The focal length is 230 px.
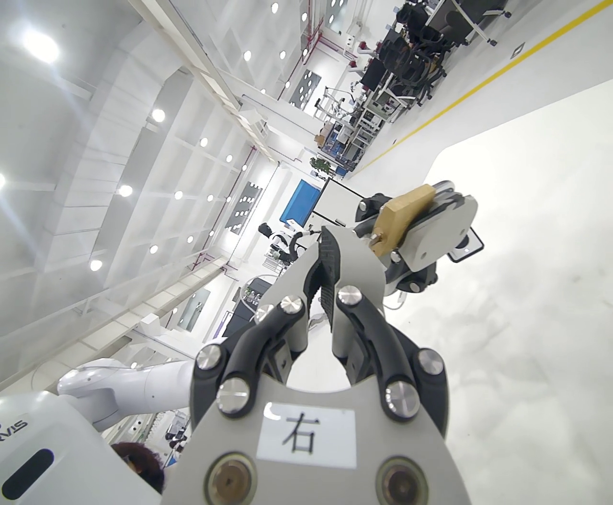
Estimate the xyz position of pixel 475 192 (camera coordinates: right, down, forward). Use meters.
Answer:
(0.308, -0.087, 0.411)

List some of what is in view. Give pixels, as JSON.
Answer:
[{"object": "brass lock", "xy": [402, 216]}]

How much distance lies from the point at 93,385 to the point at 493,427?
673 millimetres

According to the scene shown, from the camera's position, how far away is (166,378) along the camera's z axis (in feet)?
1.51

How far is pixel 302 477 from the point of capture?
0.05 metres

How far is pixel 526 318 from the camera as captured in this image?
23.2 centimetres

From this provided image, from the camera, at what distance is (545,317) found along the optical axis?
21.4cm

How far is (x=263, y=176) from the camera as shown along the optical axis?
722.5cm

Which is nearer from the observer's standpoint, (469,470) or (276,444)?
(276,444)

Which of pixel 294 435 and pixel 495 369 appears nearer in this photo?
pixel 294 435

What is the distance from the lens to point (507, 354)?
23.1 cm

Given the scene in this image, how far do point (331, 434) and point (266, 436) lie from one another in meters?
0.02

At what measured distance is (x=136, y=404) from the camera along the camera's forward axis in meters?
0.45

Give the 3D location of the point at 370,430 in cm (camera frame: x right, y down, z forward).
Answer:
(1.7, 5.3, 6.1)

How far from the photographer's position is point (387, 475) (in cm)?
5.2

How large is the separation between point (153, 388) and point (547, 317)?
653 mm

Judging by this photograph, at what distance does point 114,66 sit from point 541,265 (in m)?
4.65
